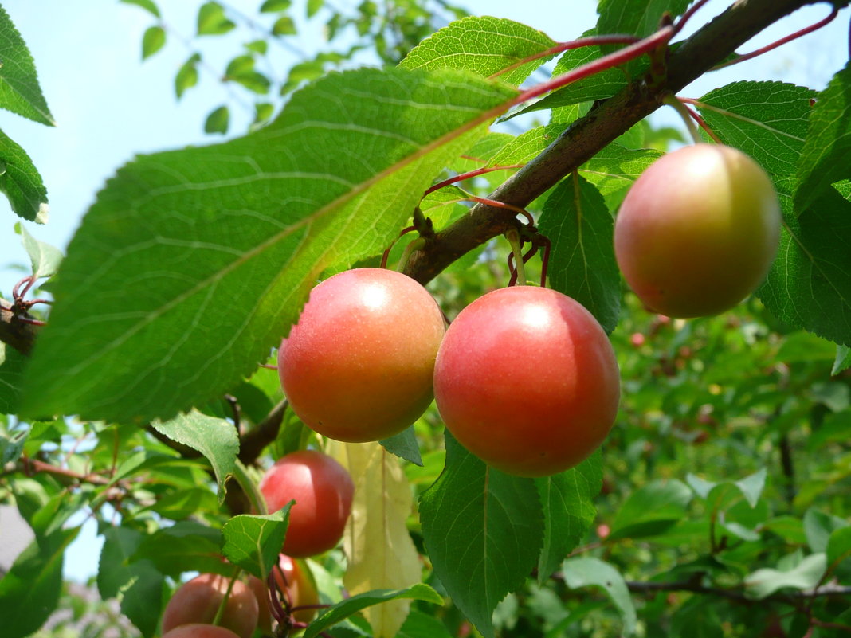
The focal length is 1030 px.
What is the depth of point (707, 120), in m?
0.181
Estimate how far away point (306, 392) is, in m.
0.158
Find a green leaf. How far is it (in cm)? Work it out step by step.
Position in the image: (239, 239)
Endpoints: (25, 399), (474, 76)
Apparent span = √((474 - 25)² + (399 - 76)²) = 553 px
Physical span ≈ 7.4 cm
Distance = focal length · physical span / apparent span = 1030 · 7.4 / 553 = 13.8 cm
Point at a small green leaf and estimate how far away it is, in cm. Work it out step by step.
Position in the image: (583, 248)
Endpoints: (564, 179), (607, 330)
Apparent span = √((607 - 564)² + (330 - 179)²) = 157 px
Physical span ≈ 2.9 cm
Distance = focal length · physical span / apparent span = 1030 · 2.9 / 157 = 19.0 cm
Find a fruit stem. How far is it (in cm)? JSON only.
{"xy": [516, 256], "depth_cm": 17.5}
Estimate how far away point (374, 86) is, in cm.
14.0
